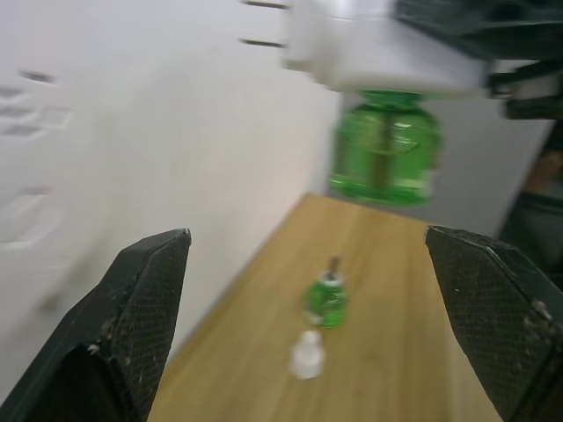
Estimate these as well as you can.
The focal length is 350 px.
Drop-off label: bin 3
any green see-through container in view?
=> Yes, there is.
Is point 513,323 farther from the camera than the loose white cap at 307,356, or is it the other way around?
=> loose white cap at 307,356
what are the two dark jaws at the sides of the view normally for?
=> They're for gripping and holding objects.
Out of the liquid bottle at 325,298 and point 102,360, which one is the farther away?
=> liquid bottle at 325,298
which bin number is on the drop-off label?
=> The drop-off label says bin 3.
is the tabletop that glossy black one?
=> No, the tabletop is a light wood-brown colour.
How far apart are point 112,314 and the loose white cap at 307,356 in real space, point to point, in cm? Just the number.
=> 26.3
